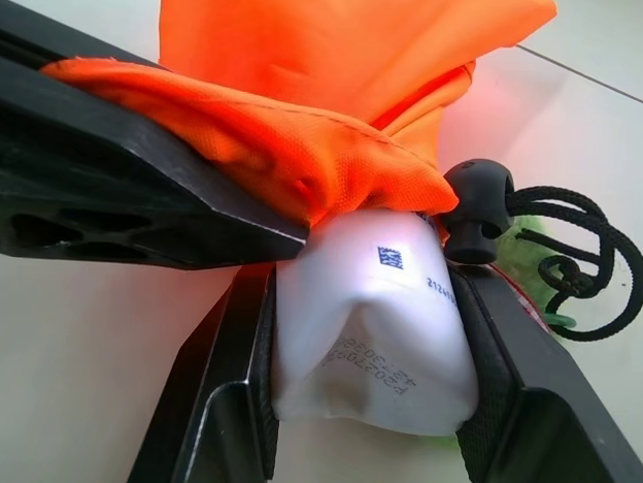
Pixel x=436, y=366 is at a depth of 6.3cm.
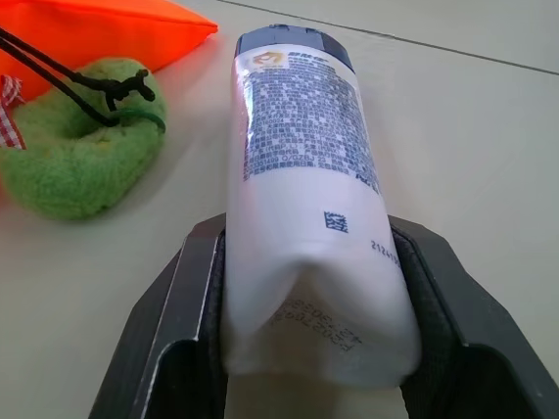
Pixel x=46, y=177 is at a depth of 11.9cm.
